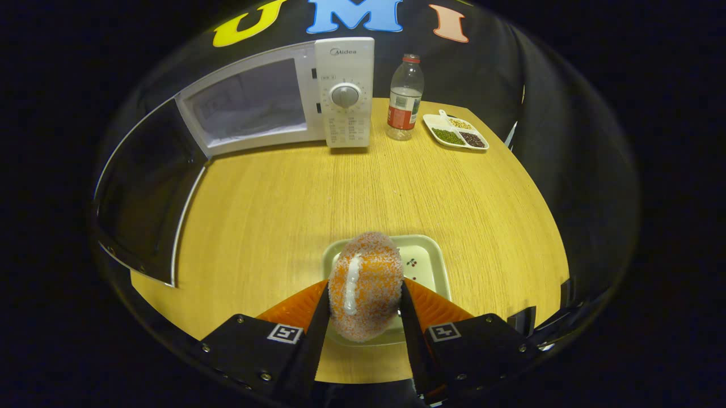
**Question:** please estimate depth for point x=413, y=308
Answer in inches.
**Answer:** Point x=413, y=308 sits about 4 in away.

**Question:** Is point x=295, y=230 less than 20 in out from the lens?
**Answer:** yep

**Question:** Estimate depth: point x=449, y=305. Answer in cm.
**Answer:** Estimated at 9 cm.

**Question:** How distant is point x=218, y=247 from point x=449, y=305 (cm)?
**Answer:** That's roughly 31 cm.

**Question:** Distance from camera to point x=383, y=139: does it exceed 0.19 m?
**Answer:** yep

